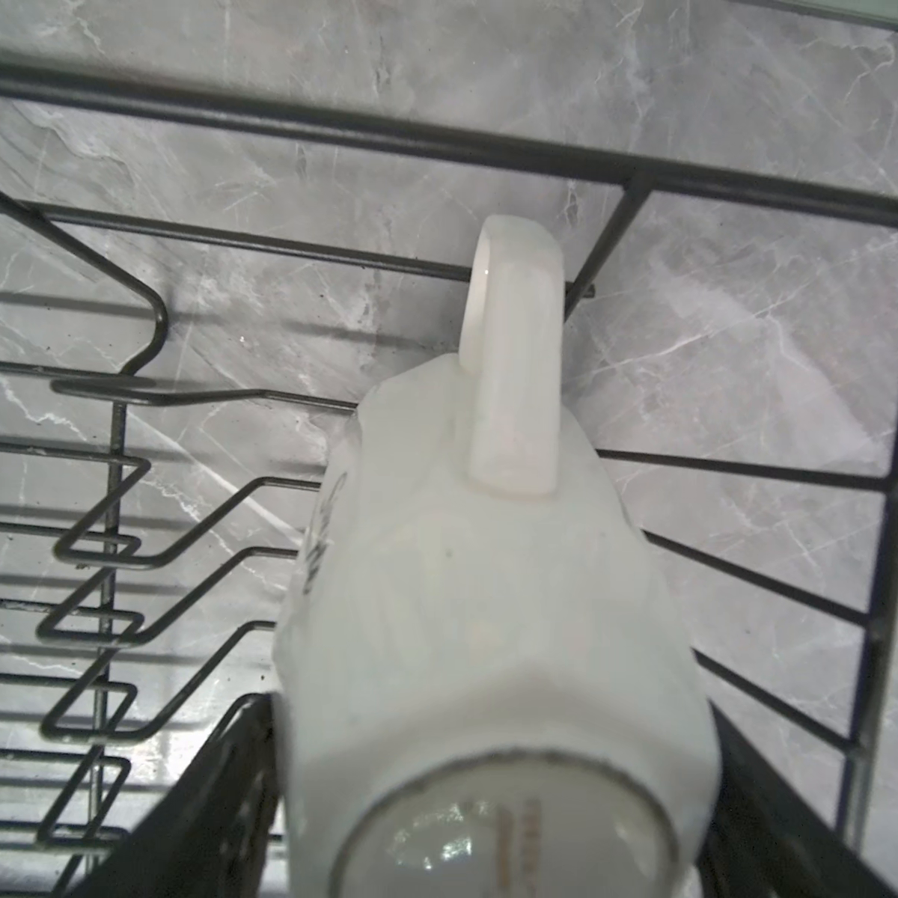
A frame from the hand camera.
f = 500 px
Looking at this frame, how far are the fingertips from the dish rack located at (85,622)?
Around 18.1 cm, I'd say.
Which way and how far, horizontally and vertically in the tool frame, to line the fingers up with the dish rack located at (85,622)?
It's 14.9 cm left and 6.1 cm down.
